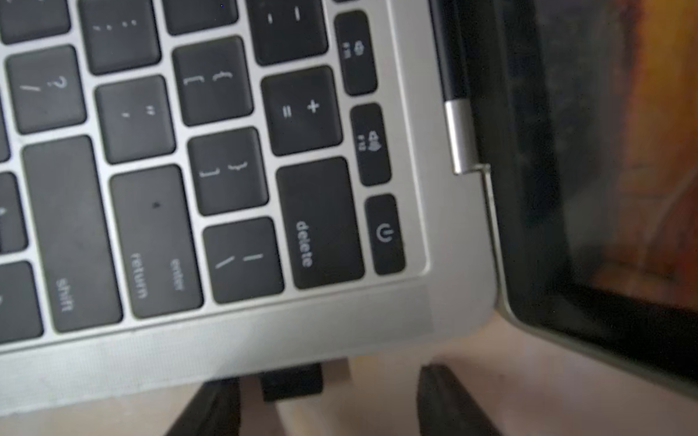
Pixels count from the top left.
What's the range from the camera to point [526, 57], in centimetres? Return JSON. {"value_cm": 7.1}
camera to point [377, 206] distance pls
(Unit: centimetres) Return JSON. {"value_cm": 8.6}
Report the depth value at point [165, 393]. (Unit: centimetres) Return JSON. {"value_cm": 10.0}
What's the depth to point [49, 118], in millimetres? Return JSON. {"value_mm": 81}
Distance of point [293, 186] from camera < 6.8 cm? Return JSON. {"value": false}
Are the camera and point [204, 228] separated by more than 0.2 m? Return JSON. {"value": false}
